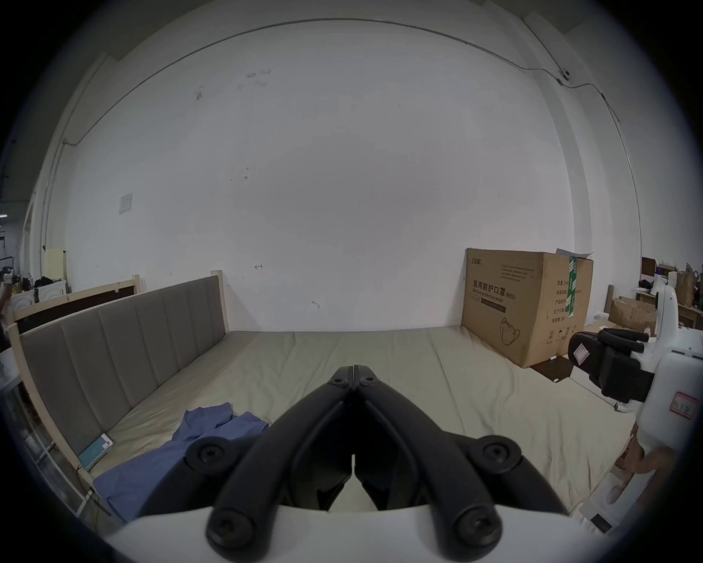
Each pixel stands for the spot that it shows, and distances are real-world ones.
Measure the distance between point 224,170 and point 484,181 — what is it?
5.512 ft

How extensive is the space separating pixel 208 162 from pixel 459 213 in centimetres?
164.3

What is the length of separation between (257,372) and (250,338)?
38.8cm

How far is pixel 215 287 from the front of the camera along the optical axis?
40.98 inches

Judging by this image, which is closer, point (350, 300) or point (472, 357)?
point (472, 357)

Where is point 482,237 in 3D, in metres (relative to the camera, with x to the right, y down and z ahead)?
(0.848, -0.290, 1.160)

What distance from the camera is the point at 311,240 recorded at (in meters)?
1.13

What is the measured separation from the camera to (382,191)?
3.628 feet

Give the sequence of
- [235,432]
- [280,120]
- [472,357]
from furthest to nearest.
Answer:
[280,120]
[472,357]
[235,432]

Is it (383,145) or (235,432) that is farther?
(383,145)

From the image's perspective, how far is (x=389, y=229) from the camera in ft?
3.74

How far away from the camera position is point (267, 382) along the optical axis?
670 millimetres

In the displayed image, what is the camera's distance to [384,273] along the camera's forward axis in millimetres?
1176

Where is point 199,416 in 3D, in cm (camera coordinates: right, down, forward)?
(-45.5, 39.9, 42.6)

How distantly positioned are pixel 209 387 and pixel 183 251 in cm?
96.6

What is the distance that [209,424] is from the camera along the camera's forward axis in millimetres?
406

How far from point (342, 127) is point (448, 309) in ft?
4.27

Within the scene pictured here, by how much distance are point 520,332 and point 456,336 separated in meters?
0.39

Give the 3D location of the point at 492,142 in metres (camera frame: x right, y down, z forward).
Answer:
(1.009, -1.007, 1.045)

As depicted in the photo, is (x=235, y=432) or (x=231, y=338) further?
(x=231, y=338)

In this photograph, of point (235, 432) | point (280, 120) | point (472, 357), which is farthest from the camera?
point (280, 120)

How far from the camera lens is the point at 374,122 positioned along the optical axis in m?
1.03

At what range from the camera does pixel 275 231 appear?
3.641 feet
